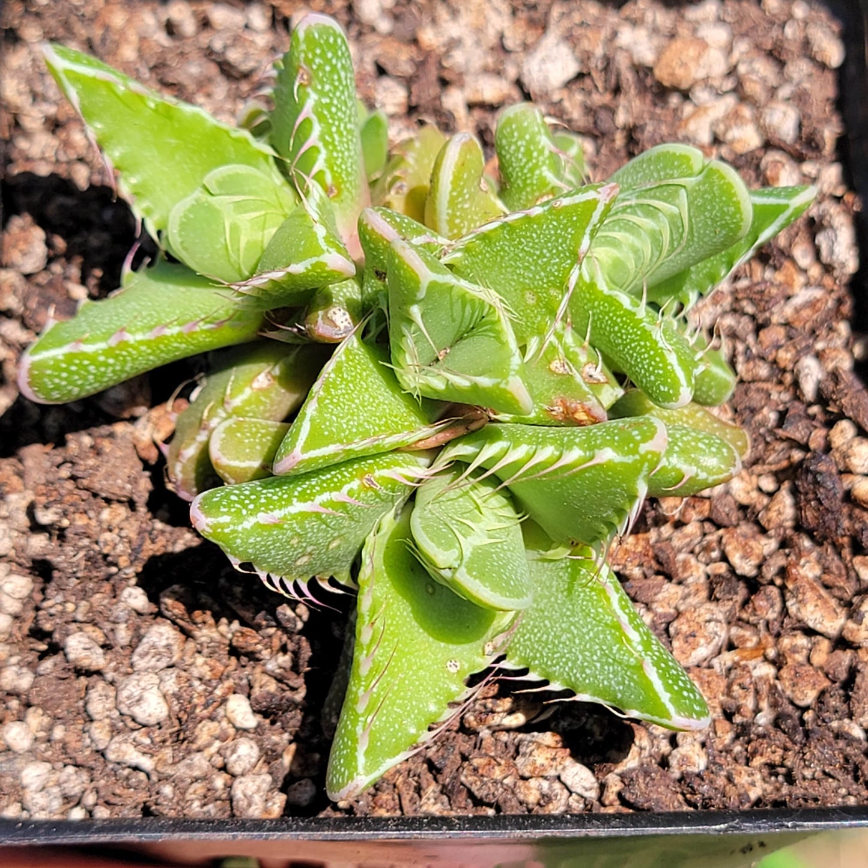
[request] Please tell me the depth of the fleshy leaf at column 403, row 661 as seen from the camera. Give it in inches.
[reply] Approximately 4.7 inches.
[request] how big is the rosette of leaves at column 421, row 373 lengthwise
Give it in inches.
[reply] Approximately 3.5 inches.
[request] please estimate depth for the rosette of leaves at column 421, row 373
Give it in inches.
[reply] Approximately 4.6 inches.
